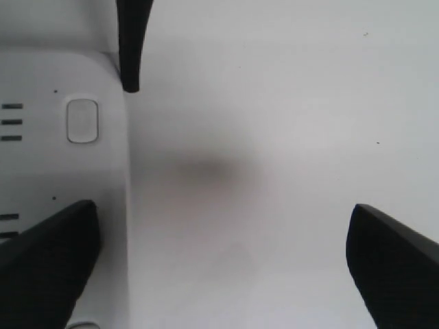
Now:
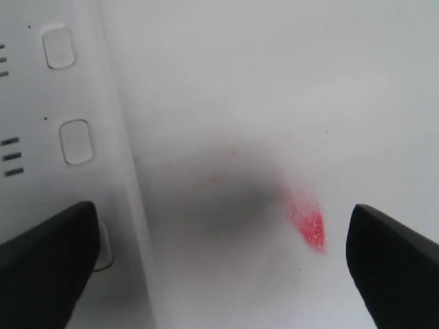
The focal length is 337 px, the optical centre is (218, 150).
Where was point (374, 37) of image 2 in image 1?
hidden
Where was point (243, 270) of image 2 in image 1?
out of view
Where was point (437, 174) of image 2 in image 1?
out of view
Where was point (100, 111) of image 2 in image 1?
[117, 311]
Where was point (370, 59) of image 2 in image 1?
hidden
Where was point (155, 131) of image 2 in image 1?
[163, 304]
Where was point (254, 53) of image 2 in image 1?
[278, 227]
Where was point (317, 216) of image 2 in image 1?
out of view
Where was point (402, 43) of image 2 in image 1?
hidden
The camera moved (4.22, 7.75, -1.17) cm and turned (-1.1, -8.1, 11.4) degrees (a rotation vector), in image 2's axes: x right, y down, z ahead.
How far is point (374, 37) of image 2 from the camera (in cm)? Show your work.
Match in image 1: hidden, so can't triangulate
Depth ≈ 18.0 cm
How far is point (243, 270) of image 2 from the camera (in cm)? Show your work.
Match in image 1: out of view, so can't triangulate
Depth ≈ 15.8 cm
